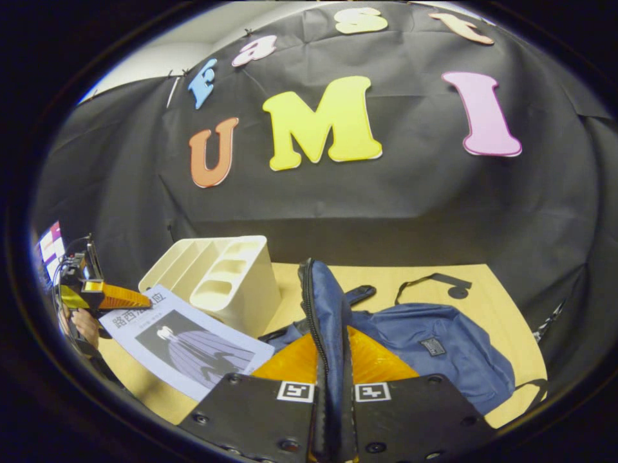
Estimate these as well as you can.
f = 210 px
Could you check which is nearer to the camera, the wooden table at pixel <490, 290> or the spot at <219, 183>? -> The wooden table at pixel <490, 290>, I think.
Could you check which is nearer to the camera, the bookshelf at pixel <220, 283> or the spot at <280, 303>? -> The bookshelf at pixel <220, 283>, I think.
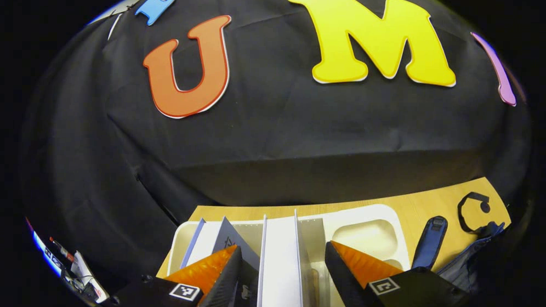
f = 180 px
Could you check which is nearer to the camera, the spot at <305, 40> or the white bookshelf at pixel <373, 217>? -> The white bookshelf at pixel <373, 217>, I think.
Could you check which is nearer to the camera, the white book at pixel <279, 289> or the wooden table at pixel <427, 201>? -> The white book, I think.
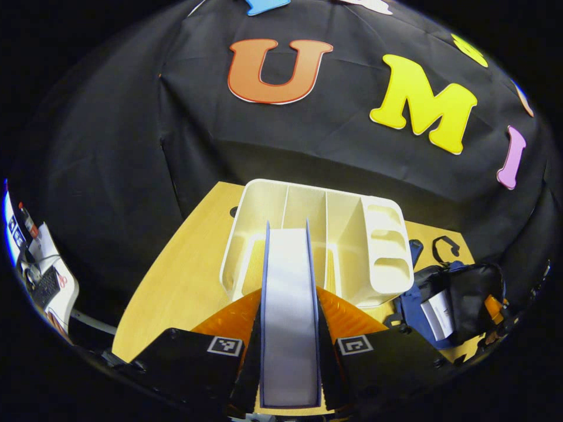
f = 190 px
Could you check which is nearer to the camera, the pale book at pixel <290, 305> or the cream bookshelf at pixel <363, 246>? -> The pale book, I think.
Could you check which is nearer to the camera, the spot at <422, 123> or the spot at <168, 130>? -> The spot at <422, 123>, I think.
